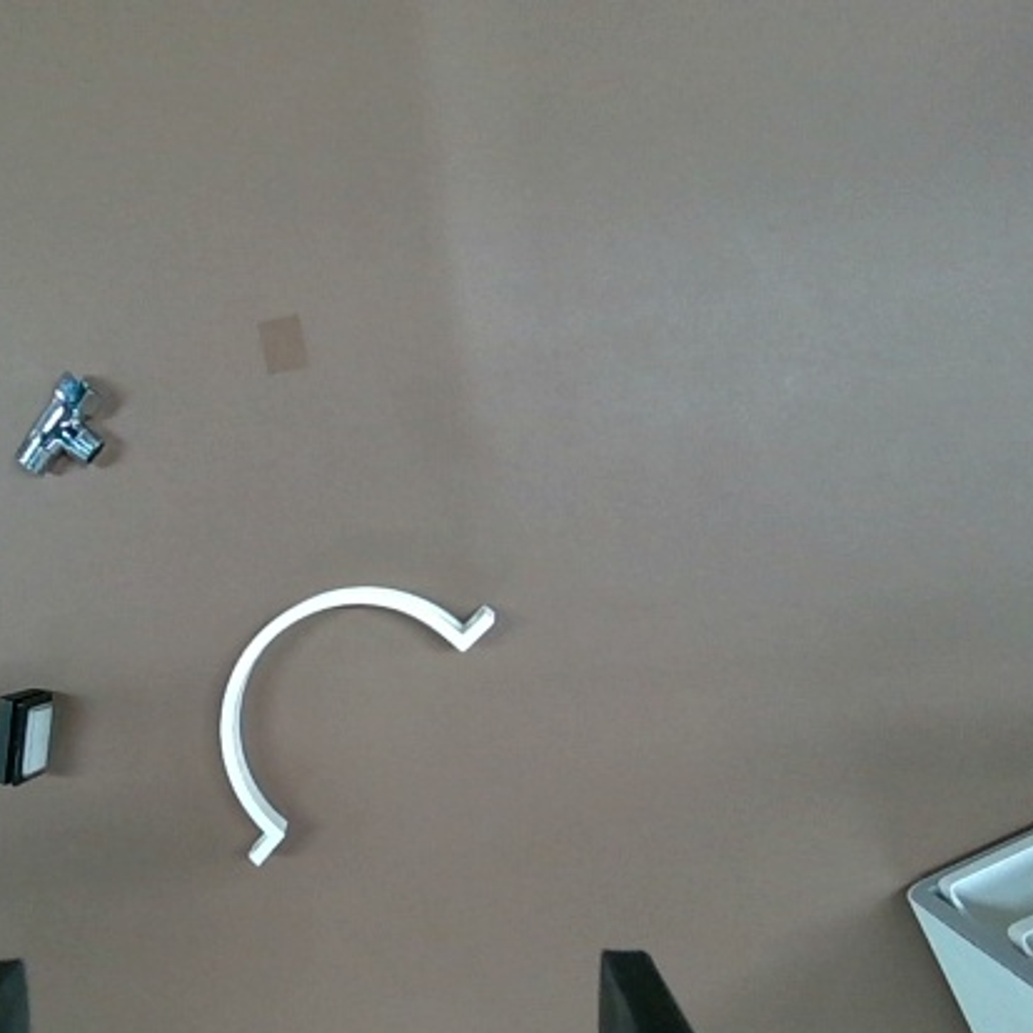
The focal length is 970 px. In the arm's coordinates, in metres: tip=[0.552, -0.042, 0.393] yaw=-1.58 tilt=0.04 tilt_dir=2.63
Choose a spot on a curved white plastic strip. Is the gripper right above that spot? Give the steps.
Curved white plastic strip: pixel (358, 597)
Spot straight below the gripper: (376, 630)
Gap right in the picture: about -0.010 m
Gap up in the picture: about 0.020 m
Picture right, in the arm's axes = (cos(yaw), sin(yaw)) = (cos(-1.58), sin(-1.58)) = (-0.009, -1.000)
Picture up, in the arm's axes = (-sin(yaw), cos(yaw)) = (1.000, -0.009)
Move = gap right * picture right + gap up * picture up = -0.010 * (-0.009, -1.000) + 0.020 * (1.000, -0.009) = (0.020, 0.010) m
New position = tip + move = (0.552, -0.042) + (0.020, 0.010) = (0.572, -0.032) m
Length of the move = sqrt(0.020^2 + 0.010^2) = 0.022 m
Lined up (within 0.02 m)? 0.022 >= 0.02, so no
